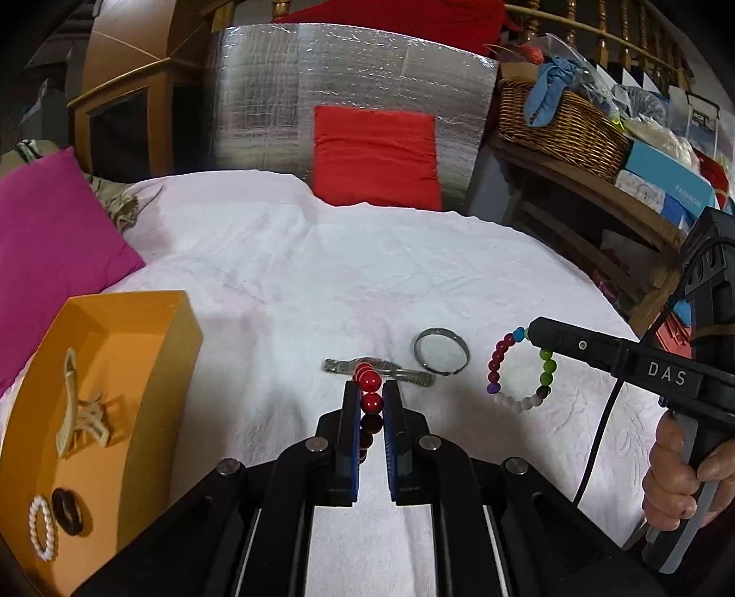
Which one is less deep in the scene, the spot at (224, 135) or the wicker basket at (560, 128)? the wicker basket at (560, 128)
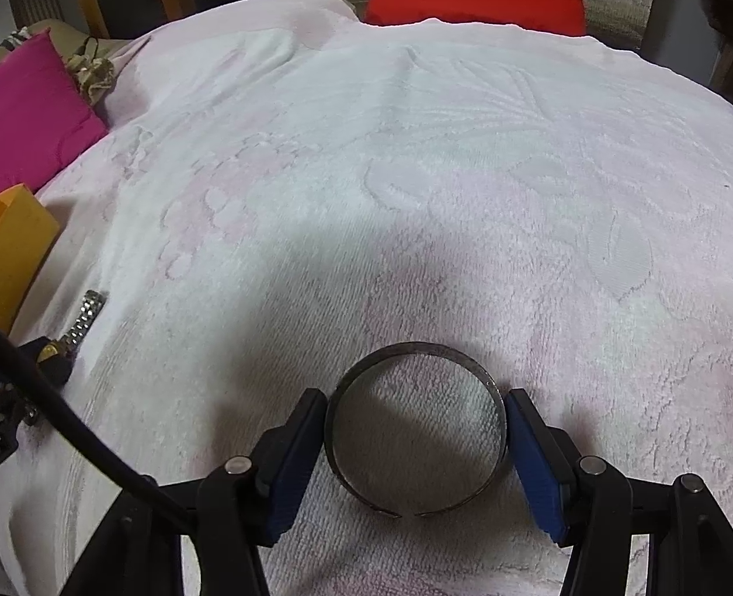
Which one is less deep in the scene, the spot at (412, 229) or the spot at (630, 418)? the spot at (630, 418)
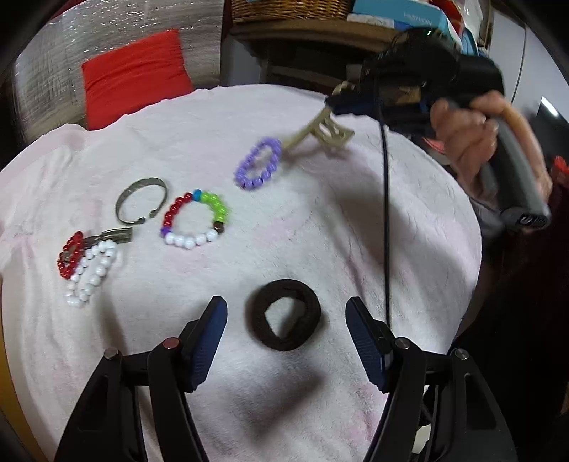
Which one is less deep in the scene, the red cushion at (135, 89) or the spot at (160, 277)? the spot at (160, 277)
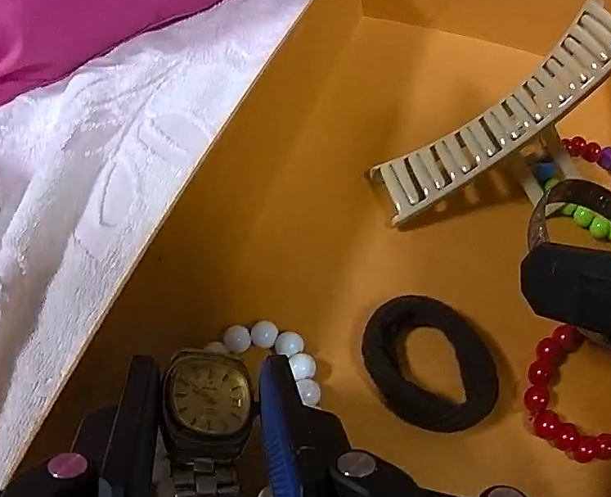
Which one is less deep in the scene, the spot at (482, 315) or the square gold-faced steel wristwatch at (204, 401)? the square gold-faced steel wristwatch at (204, 401)
